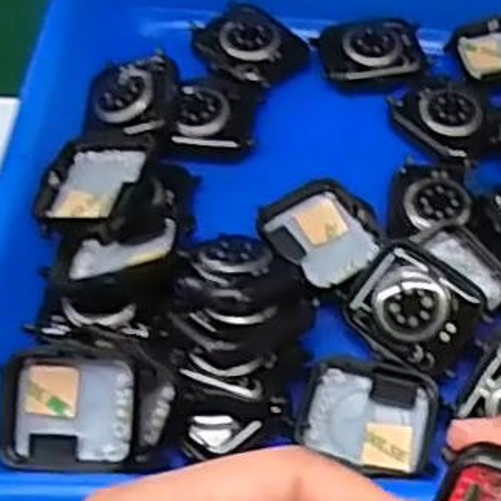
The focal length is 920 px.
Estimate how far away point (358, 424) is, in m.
0.289
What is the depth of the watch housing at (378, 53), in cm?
38.4
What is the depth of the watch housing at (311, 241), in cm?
33.0
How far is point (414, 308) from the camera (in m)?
0.299
